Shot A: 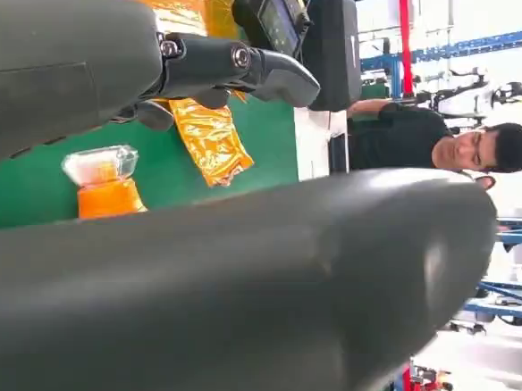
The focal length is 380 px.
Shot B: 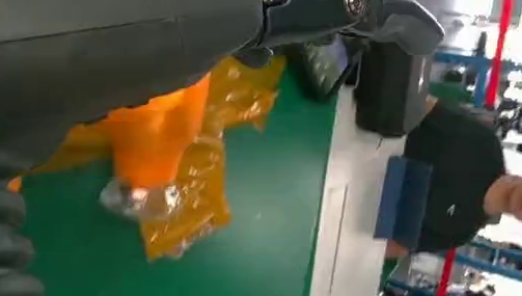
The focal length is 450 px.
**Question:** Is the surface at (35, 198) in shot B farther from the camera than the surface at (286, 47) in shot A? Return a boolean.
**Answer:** False

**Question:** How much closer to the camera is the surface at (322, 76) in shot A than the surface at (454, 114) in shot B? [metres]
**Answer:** 0.50 meters.

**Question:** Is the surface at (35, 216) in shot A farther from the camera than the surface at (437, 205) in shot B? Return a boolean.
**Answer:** False

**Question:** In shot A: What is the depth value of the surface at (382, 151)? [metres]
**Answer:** 1.47 meters.

